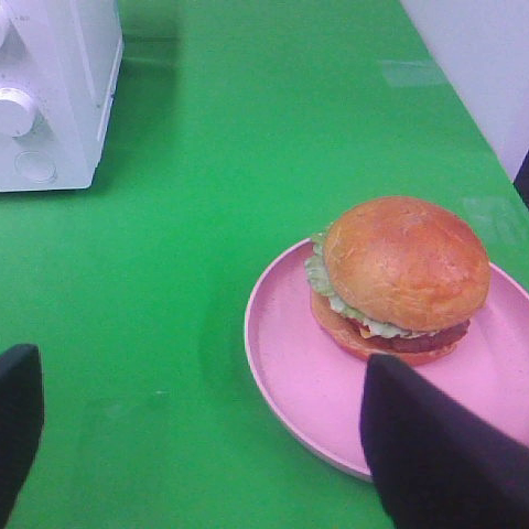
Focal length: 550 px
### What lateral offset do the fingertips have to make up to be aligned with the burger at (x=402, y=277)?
right: 119 millimeters

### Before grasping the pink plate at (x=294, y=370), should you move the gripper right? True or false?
true

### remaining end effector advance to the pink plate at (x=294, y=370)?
about 227 millimeters

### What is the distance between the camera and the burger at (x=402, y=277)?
about 324 millimeters

